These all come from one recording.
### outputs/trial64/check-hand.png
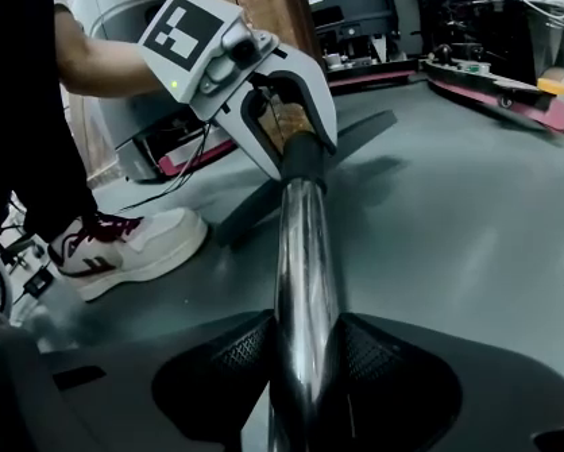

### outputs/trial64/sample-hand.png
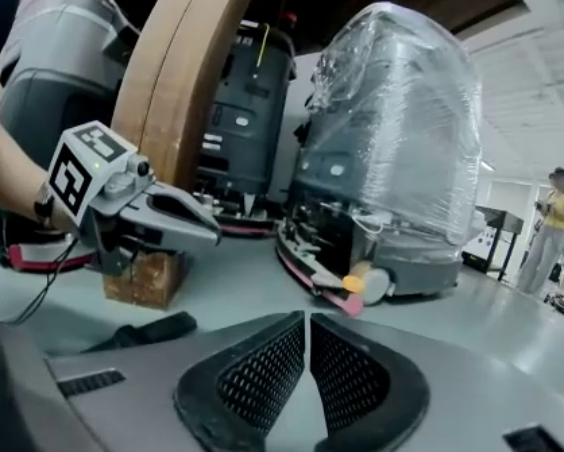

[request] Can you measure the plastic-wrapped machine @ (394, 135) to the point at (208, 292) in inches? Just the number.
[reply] 26.7
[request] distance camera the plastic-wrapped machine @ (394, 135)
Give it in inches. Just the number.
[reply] 19.5
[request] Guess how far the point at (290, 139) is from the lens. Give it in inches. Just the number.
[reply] 64.1
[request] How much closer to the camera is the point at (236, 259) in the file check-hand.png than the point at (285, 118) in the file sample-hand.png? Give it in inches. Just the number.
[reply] 53.9
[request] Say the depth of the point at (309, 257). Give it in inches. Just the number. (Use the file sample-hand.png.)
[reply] 26.0
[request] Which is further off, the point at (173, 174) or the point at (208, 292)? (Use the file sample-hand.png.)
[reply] point at (208, 292)
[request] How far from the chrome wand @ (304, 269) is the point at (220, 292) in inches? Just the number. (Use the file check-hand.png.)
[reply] 5.4
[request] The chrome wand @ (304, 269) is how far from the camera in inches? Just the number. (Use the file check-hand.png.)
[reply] 4.2
